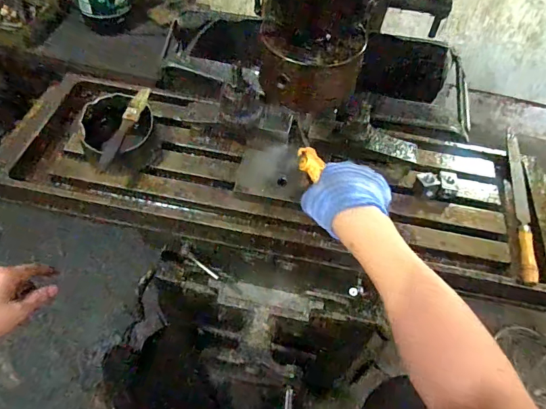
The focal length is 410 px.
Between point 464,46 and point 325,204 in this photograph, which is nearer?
point 325,204

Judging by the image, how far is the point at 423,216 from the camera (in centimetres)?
57.3

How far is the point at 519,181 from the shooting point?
622 millimetres

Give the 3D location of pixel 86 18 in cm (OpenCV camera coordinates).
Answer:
(-66.4, -66.4, 142.1)

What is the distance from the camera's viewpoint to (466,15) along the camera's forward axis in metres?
1.569

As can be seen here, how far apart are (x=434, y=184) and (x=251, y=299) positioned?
336 millimetres

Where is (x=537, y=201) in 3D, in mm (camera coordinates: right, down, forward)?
(396, -6, 612)

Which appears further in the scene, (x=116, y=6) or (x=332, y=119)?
(x=116, y=6)

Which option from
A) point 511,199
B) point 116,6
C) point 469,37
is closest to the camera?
point 511,199

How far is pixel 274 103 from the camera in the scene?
0.585 metres

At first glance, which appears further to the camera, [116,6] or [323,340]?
[116,6]

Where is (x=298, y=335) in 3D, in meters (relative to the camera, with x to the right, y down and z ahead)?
(0.040, 0.210, 0.673)

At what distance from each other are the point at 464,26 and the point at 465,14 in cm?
4.4

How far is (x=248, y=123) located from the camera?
1.929ft

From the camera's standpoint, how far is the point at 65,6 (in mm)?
1465

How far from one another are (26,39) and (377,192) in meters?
1.529

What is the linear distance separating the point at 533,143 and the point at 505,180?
1.642 meters

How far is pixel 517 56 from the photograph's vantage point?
1.618 meters

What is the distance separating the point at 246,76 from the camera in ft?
1.837

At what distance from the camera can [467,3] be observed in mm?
1530

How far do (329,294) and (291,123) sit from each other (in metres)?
0.284

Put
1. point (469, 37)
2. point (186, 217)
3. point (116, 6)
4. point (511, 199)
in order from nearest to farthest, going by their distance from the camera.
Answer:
point (186, 217)
point (511, 199)
point (116, 6)
point (469, 37)

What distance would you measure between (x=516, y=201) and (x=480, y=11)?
4.127 feet
